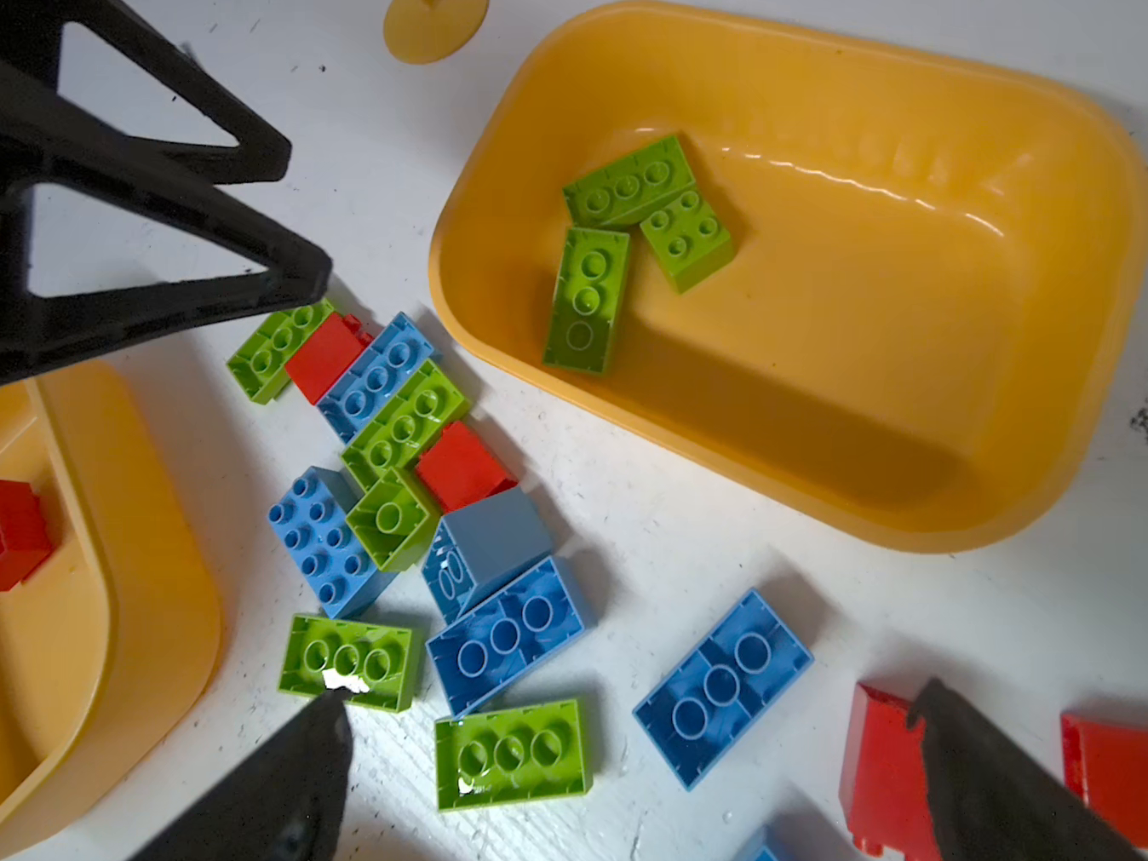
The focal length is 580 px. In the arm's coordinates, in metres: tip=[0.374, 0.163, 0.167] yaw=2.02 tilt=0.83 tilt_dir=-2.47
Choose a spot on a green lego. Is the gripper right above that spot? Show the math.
Green lego: pixel (507, 756)
Where the gripper would land: (716, 654)
Offset right in the picture ≈ -0.088 m
Offset up in the picture ≈ -0.037 m
Picture right, in the arm's axes = (cos(yaw), sin(yaw)) = (cos(2.02), sin(2.02)) = (-0.434, 0.901)
Picture up, in the arm's axes = (-sin(yaw), cos(yaw)) = (-0.901, -0.434)
Move = offset right × picture right + offset up × picture up = -0.088 × (-0.434, 0.901) + (-0.037) × (-0.901, -0.434) = (0.072, -0.063) m
Target = tip + move = (0.374, 0.163) + (0.072, -0.063) = (0.446, 0.100) m
Length of the move = √(0.072² + (-0.063)²) = 0.096 m
Lined up (within 0.02 m)? 0.096 ≥ 0.02, so no
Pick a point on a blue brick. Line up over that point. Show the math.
Blue brick: pixel (751, 657)
Where the gripper would land: (716, 654)
Offset right in the picture ≈ 0.013 m
Offset up in the picture ≈ -0.001 m
Picture right, in the arm's axes = (cos(yaw), sin(yaw)) = (cos(2.02), sin(2.02)) = (-0.434, 0.901)
Picture up, in the arm's axes = (-sin(yaw), cos(yaw)) = (-0.901, -0.434)
Move = offset right × picture right + offset up × picture up = 0.013 × (-0.434, 0.901) + (-0.001) × (-0.901, -0.434) = (-0.005, 0.012) m
Target = tip + move = (0.374, 0.163) + (-0.005, 0.012) = (0.369, 0.175) m
Length of the move = √((-0.005)² + 0.012²) = 0.013 m
Lined up before moving (within 0.02 m)? 0.013 < 0.02, so yes
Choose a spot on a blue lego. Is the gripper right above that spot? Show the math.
Blue lego: pixel (490, 543)
Where the gripper would land: (716, 654)
Offset right in the picture ≈ -0.090 m
Offset up in the picture ≈ 0.040 m
Picture right, in the arm's axes = (cos(yaw), sin(yaw)) = (cos(2.02), sin(2.02)) = (-0.434, 0.901)
Picture up, in the arm's axes = (-sin(yaw), cos(yaw)) = (-0.901, -0.434)
Move = offset right × picture right + offset up × picture up = -0.090 × (-0.434, 0.901) + 0.040 × (-0.901, -0.434) = (0.003, -0.098) m
Target = tip + move = (0.374, 0.163) + (0.003, -0.098) = (0.377, 0.065) m
Length of the move = √(0.003² + (-0.098)²) = 0.098 m
Lined up (within 0.02 m)? 0.098 ≥ 0.02, so no
